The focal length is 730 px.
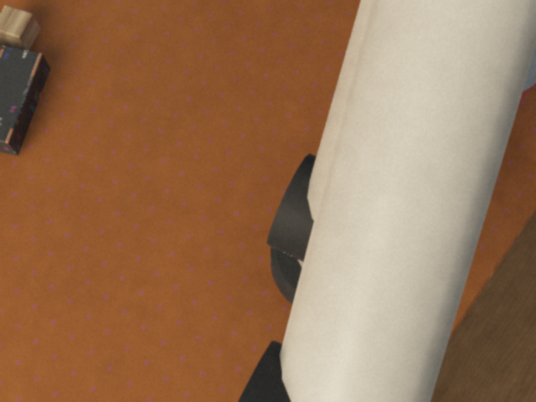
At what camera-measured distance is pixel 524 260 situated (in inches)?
48.26

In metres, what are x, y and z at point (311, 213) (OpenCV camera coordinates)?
(0.027, 0.008, 0.455)

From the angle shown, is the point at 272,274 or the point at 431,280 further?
the point at 272,274

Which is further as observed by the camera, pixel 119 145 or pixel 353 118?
pixel 119 145

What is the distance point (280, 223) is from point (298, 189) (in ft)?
0.080

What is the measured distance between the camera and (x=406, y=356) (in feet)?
0.720

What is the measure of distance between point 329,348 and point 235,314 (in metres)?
0.344

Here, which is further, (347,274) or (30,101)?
(30,101)

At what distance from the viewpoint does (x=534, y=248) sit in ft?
4.046

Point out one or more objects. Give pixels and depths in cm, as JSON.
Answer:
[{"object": "block", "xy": [18, 28], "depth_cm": 62.0}]

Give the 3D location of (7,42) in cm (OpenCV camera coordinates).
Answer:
(-22.7, -13.8, 63.5)

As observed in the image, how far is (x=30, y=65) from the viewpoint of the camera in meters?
0.606

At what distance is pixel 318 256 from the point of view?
22.8cm

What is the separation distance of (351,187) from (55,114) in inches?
17.99

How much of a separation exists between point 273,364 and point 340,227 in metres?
0.054

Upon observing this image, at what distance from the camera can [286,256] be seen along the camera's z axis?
0.542 meters

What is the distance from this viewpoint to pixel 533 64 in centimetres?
51.5

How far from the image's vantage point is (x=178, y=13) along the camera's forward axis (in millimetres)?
657
